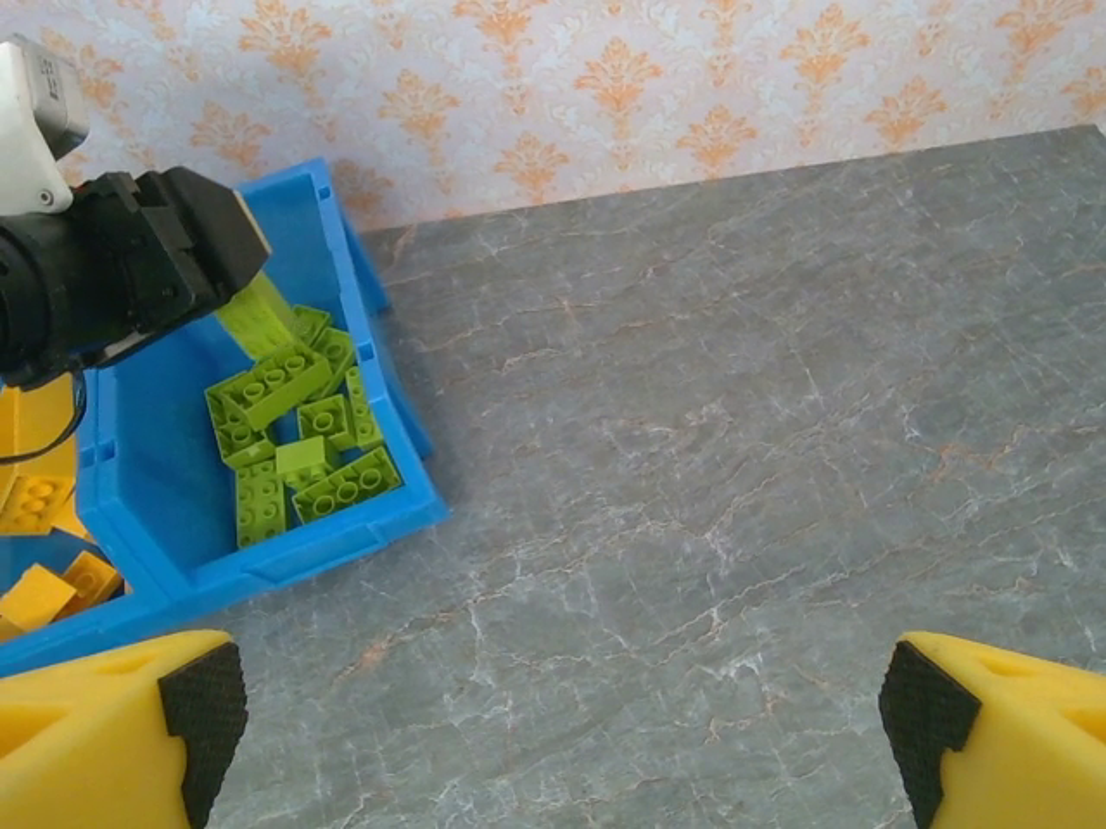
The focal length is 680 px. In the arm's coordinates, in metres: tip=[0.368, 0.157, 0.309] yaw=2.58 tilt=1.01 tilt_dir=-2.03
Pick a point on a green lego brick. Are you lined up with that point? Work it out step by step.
Green lego brick: at (260, 491)
Where the gripper would land, going straight down: (650, 774)
Gap right in the image ~ -0.239 m
Gap up in the image ~ 0.162 m
Image right, in the arm's axes = (cos(yaw), sin(yaw)) = (cos(2.58), sin(2.58)) = (-0.846, 0.533)
Image up, in the arm's axes = (-sin(yaw), cos(yaw)) = (-0.533, -0.846)
Move = gap right * image right + gap up * image up = -0.239 * (-0.846, 0.533) + 0.162 * (-0.533, -0.846) = (0.116, -0.264) m
New position = tip + move = (0.368, 0.157) + (0.116, -0.264) = (0.484, -0.107) m
Length of the move = sqrt(0.116**2 + (-0.264)**2) = 0.288 m
Lined up (within 0.02 m)? 0.288 >= 0.02, so no
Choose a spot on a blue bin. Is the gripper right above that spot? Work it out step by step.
Blue bin: at (156, 491)
Where the gripper would land, going straight down: (650, 774)
Gap right in the image ~ -0.255 m
Gap up in the image ~ 0.133 m
Image right, in the arm's axes = (cos(yaw), sin(yaw)) = (cos(2.58), sin(2.58)) = (-0.846, 0.533)
Image up, in the arm's axes = (-sin(yaw), cos(yaw)) = (-0.533, -0.846)
Move = gap right * image right + gap up * image up = -0.255 * (-0.846, 0.533) + 0.133 * (-0.533, -0.846) = (0.145, -0.248) m
New position = tip + move = (0.368, 0.157) + (0.145, -0.248) = (0.513, -0.091) m
Length of the move = sqrt(0.145**2 + (-0.248)**2) = 0.287 m
Lined up (within 0.02 m)? 0.287 >= 0.02, so no
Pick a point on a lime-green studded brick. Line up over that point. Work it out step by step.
Lime-green studded brick: at (254, 318)
Where the gripper would land, going straight down: (650, 774)
Gap right in the image ~ -0.195 m
Gap up in the image ~ 0.214 m
Image right, in the arm's axes = (cos(yaw), sin(yaw)) = (cos(2.58), sin(2.58)) = (-0.846, 0.533)
Image up, in the arm's axes = (-sin(yaw), cos(yaw)) = (-0.533, -0.846)
Move = gap right * image right + gap up * image up = -0.195 * (-0.846, 0.533) + 0.214 * (-0.533, -0.846) = (0.051, -0.285) m
New position = tip + move = (0.368, 0.157) + (0.051, -0.285) = (0.419, -0.128) m
Length of the move = sqrt(0.051**2 + (-0.285)**2) = 0.290 m
Already lined up (within 0.02 m)? 0.290 >= 0.02, so no
